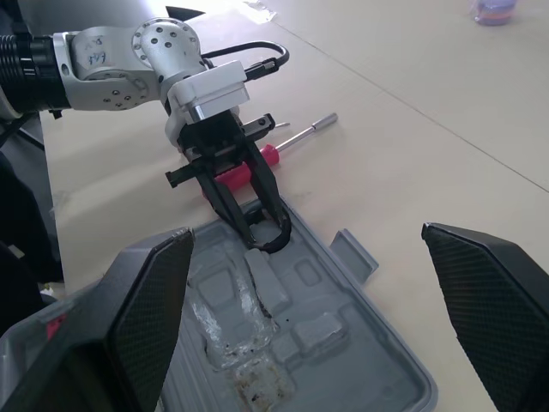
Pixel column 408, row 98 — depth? about 42.5 cm
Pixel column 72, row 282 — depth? about 30.9 cm
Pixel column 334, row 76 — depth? about 48.0 cm
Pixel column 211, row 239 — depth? about 30.5 cm
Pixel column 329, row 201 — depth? about 33.2 cm
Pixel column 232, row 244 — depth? about 30.1 cm
